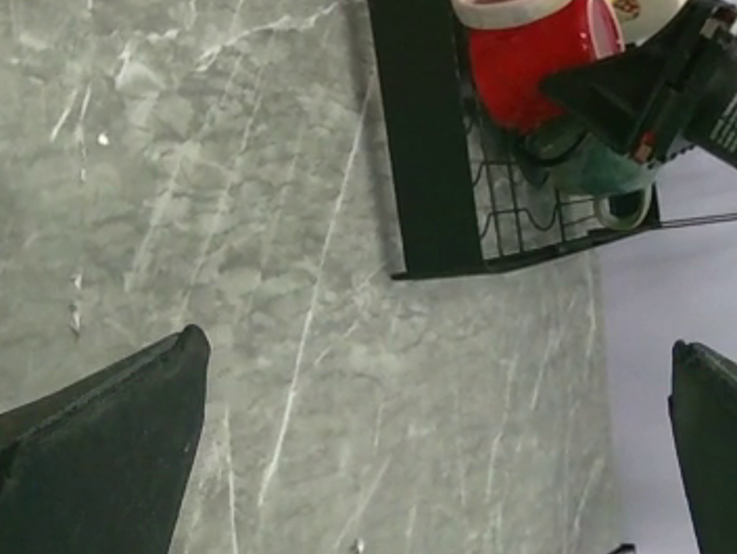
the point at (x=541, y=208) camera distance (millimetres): 644
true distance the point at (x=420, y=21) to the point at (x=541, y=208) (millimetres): 247
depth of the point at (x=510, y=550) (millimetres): 585
